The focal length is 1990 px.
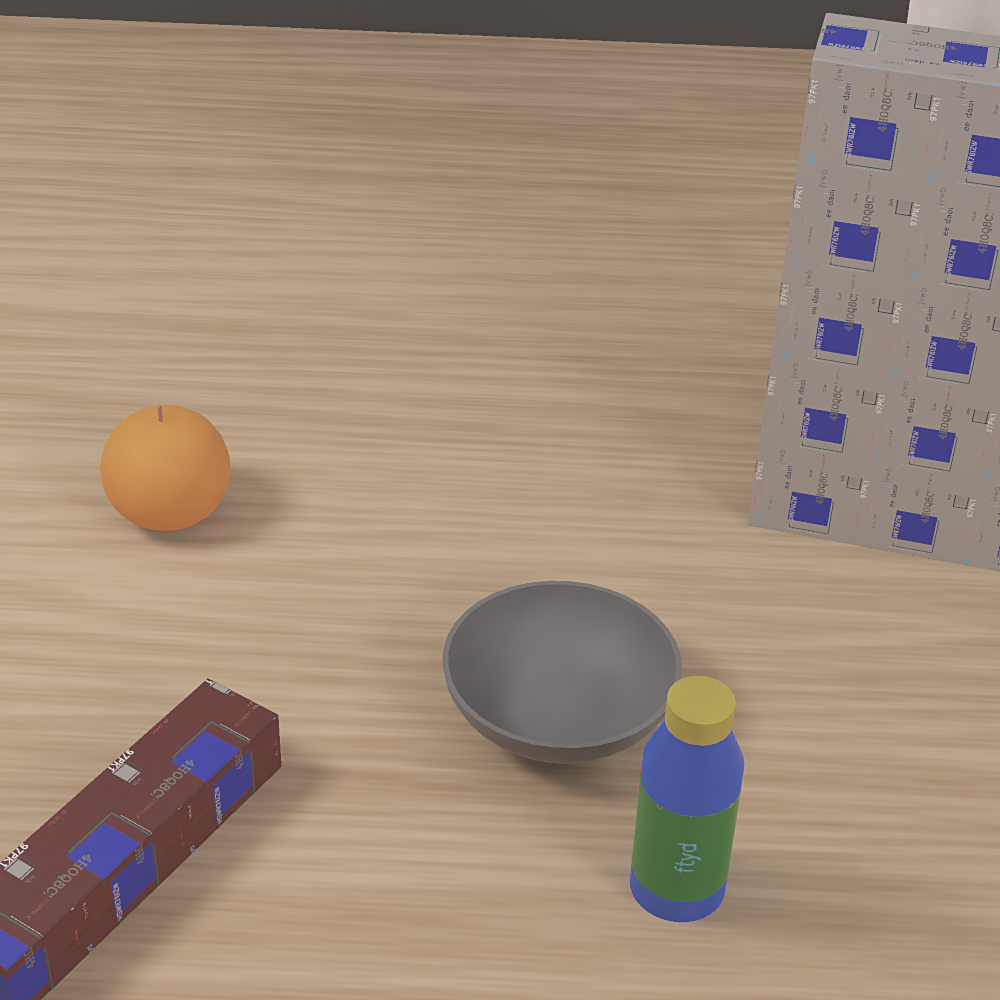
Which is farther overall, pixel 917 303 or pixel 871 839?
pixel 917 303

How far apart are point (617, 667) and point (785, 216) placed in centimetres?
49.8

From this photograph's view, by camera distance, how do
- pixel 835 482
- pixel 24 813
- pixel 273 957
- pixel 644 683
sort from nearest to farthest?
pixel 273 957, pixel 24 813, pixel 644 683, pixel 835 482

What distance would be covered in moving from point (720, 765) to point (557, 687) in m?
0.18

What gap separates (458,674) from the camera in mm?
1029

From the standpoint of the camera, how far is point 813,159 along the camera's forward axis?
1.01 meters

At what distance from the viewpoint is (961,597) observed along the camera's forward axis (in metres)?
1.12

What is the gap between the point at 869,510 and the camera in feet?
3.71

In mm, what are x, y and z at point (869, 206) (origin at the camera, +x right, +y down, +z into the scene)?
(188, -149, 1014)

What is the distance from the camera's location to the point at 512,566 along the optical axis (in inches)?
44.39

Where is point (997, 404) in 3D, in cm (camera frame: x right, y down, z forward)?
(26.7, -5.1, 106.7)

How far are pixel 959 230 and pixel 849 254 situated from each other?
0.06 meters

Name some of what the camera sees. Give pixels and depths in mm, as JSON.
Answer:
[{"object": "bottle", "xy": [688, 804], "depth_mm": 883}]

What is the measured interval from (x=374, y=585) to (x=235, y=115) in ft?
1.81

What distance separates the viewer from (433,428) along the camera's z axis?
1.23 metres

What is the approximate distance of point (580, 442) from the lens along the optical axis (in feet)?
4.00

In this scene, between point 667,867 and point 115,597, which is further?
point 115,597

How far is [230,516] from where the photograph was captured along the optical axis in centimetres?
115.5
